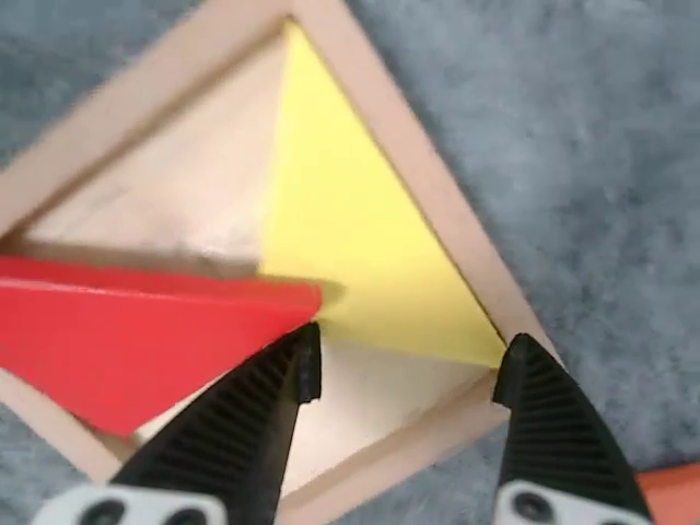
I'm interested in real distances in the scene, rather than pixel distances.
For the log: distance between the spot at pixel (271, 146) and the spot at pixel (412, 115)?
about 3cm
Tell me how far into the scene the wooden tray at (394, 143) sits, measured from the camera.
about 11cm
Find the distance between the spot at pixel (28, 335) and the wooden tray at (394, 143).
about 9cm
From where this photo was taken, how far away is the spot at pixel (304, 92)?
about 11cm
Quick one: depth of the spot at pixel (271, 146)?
about 12cm
